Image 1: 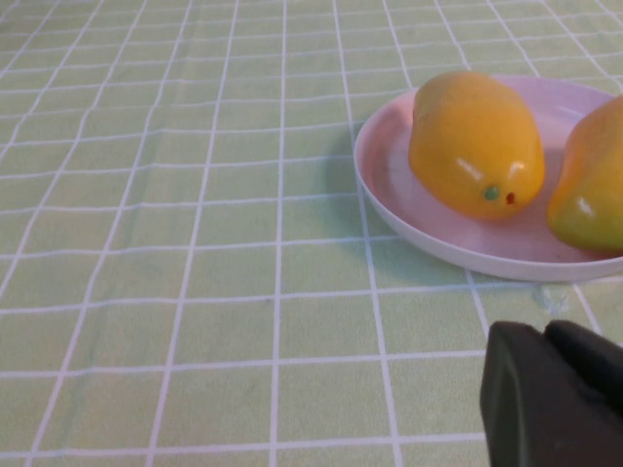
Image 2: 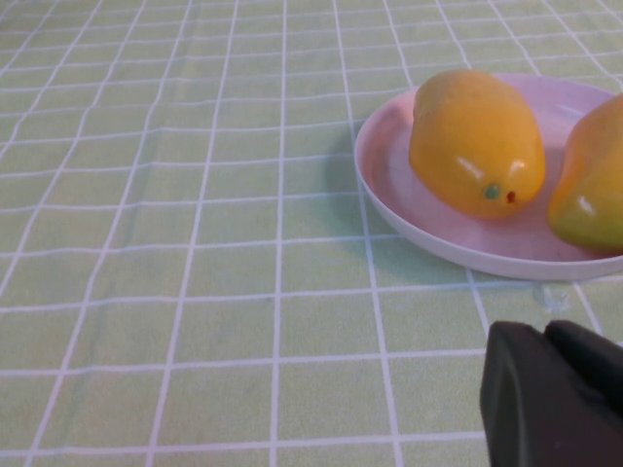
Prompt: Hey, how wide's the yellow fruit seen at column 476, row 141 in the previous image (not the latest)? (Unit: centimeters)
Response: 6.5 cm.

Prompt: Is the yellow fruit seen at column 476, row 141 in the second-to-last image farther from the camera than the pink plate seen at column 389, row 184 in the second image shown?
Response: No.

